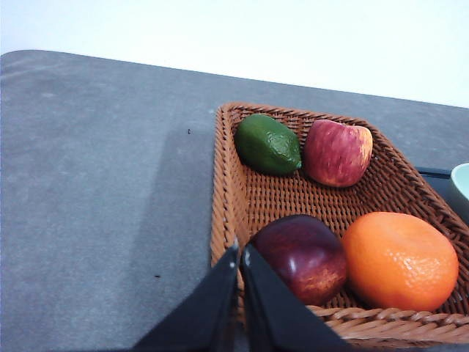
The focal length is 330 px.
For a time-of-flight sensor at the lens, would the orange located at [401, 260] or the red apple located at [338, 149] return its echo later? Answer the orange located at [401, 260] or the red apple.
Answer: The red apple.
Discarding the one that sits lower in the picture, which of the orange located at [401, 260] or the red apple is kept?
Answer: The red apple.
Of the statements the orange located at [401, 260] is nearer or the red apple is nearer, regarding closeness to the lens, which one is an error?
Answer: The red apple is nearer.
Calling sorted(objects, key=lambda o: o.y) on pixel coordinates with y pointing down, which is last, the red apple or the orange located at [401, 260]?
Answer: The orange.
